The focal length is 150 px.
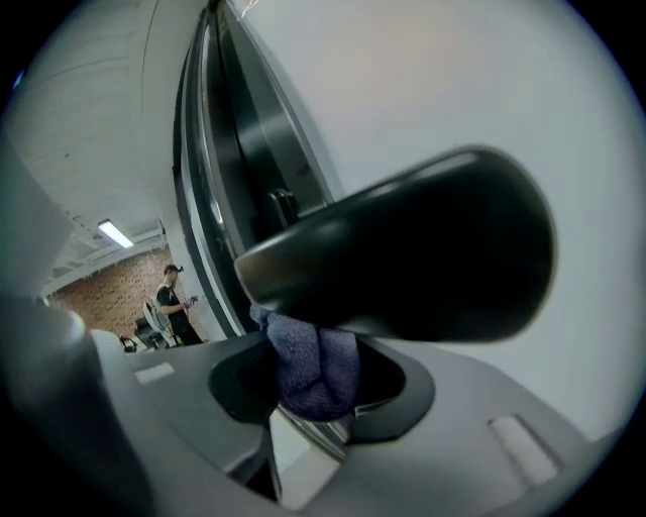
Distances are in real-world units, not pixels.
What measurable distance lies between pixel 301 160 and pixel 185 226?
1882 millimetres

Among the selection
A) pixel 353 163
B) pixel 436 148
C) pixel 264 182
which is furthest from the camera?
pixel 264 182

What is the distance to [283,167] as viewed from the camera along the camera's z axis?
10.9 cm

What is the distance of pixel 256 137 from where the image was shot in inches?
4.52

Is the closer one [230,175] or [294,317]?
[294,317]

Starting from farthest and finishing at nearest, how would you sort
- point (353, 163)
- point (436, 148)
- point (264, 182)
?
1. point (264, 182)
2. point (353, 163)
3. point (436, 148)

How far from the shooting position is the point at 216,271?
14.9 centimetres

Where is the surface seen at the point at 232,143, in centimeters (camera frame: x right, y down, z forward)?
(-9.4, -11.4, 12.5)

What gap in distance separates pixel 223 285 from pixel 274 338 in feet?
0.386

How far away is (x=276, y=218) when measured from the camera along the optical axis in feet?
0.397

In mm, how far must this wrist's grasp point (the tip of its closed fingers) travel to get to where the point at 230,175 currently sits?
156

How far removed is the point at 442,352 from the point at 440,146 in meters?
0.132

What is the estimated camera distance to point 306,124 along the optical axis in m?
0.096

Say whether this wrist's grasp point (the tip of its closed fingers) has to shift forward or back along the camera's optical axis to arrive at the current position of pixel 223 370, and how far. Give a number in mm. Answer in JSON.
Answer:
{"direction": "back", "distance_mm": 60}

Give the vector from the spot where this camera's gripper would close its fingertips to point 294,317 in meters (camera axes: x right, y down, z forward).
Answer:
(-0.008, -0.019, -0.030)

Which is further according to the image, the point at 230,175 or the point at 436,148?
the point at 230,175

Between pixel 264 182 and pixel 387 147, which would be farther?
pixel 264 182

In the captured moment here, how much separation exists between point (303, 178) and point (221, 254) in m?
0.123

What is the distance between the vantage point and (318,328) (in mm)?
80

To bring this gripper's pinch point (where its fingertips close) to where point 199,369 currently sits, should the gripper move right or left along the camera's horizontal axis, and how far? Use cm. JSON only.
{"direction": "left", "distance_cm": 4.2}

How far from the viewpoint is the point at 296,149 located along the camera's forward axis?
9.9 cm

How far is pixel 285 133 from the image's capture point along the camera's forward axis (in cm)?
10.0

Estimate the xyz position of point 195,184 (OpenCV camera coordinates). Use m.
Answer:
(-0.152, -0.083, 0.142)

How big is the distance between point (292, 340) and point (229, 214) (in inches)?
4.84

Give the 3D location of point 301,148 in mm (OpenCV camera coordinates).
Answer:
(-16, -75, 97)

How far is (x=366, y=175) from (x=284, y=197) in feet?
0.212

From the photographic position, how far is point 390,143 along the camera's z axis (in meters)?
0.071
